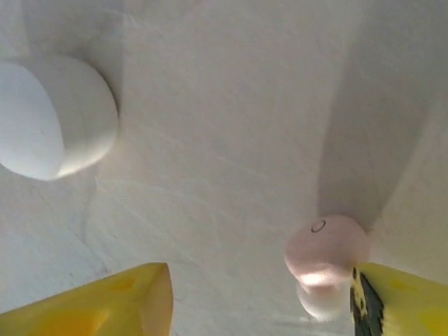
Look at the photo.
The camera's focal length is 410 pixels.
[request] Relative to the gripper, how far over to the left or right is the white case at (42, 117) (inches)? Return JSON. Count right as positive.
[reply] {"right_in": -2.6}
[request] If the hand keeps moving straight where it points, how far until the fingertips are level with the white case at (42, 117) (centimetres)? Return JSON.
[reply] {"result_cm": 4.5}
